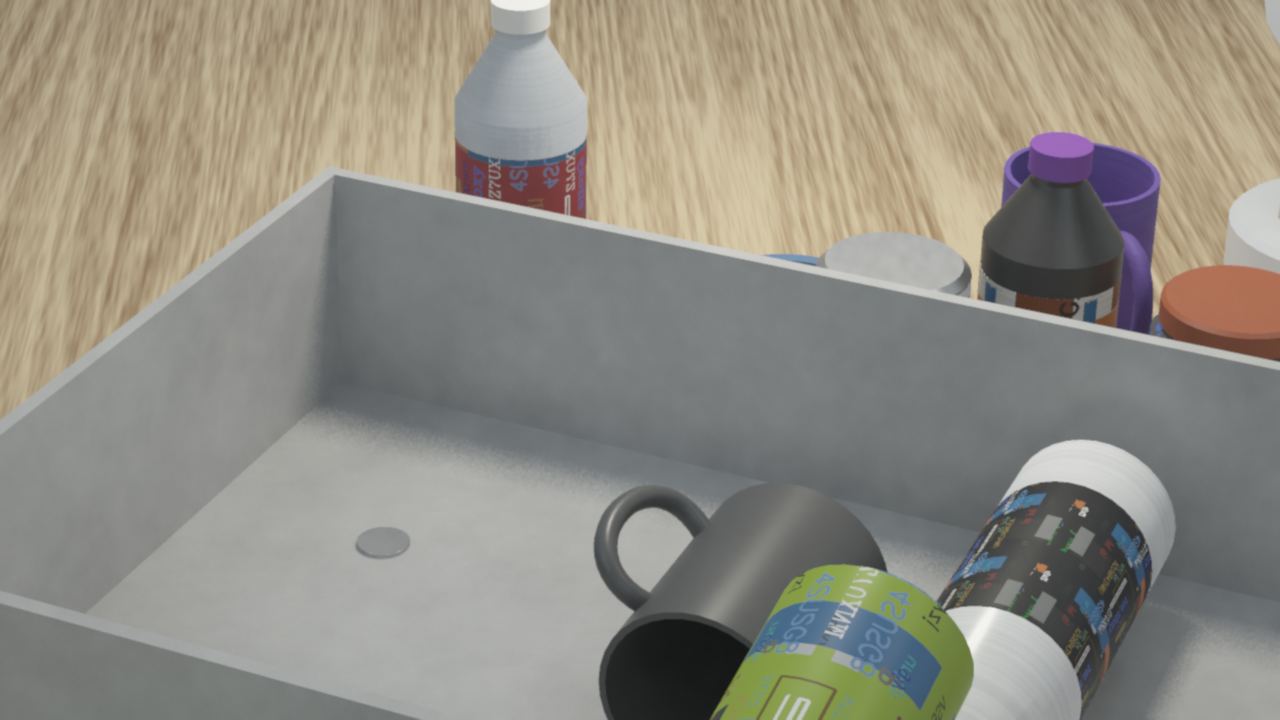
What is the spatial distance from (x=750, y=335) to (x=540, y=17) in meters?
0.212

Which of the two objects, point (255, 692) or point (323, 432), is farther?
point (323, 432)

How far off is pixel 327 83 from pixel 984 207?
0.431m

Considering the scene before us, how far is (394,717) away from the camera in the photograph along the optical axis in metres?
1.057

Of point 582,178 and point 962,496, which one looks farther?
point 582,178

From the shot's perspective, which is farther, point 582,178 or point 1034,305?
point 582,178

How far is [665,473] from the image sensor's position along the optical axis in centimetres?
143.8

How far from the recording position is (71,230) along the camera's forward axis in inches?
65.77

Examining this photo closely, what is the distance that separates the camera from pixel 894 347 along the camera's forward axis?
1.370 m

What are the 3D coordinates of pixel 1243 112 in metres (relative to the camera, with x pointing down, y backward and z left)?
(-0.155, -1.846, -0.377)

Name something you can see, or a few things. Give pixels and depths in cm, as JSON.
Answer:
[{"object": "coin", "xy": [383, 542], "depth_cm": 137.4}]

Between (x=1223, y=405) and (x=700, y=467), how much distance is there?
0.872 ft

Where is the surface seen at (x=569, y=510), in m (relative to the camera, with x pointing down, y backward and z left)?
(0.072, -1.406, 0.034)

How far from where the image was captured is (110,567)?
4.372 feet

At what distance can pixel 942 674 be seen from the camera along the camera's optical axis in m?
1.086

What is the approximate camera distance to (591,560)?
1367 millimetres

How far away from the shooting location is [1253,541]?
133.7 centimetres

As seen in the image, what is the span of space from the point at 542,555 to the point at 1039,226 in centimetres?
28.2
